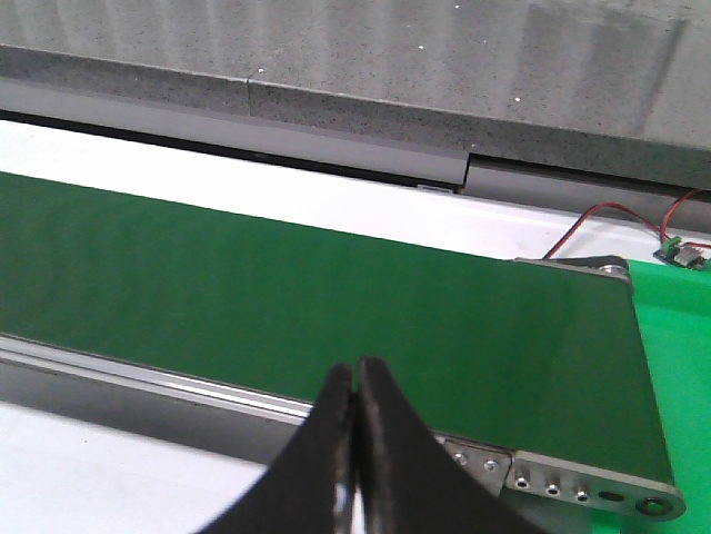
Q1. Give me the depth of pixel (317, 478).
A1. Close to 72 mm.

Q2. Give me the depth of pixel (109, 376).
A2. Close to 308 mm.

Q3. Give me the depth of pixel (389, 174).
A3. Close to 594 mm.

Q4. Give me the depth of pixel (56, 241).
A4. Close to 378 mm.

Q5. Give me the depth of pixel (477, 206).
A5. Close to 560 mm.

